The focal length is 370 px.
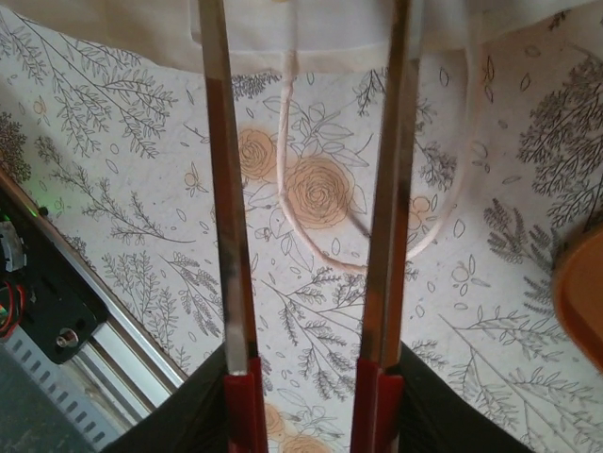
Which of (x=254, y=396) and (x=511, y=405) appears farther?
(x=511, y=405)

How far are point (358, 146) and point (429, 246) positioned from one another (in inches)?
2.43

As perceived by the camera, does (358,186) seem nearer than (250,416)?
No

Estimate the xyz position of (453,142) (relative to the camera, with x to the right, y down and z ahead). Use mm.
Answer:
(70, -40, 170)

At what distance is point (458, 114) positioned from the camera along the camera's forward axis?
0.166 metres

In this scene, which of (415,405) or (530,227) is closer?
(415,405)

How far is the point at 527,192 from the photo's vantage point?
166 mm

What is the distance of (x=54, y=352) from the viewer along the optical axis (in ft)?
0.896

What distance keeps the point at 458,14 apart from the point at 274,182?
114 mm

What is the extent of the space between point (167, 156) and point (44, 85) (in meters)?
0.096

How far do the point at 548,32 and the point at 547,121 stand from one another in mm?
35

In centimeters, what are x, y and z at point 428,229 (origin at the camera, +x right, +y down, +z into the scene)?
(6.3, 0.0, 18.4)

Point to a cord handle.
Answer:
(283, 142)

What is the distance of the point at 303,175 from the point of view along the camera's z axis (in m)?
0.195

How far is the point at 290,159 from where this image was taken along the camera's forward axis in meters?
0.195

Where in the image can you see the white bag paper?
(113, 28)

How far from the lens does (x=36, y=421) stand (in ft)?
1.032

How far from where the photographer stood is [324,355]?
0.220 m

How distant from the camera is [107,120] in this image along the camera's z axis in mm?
222
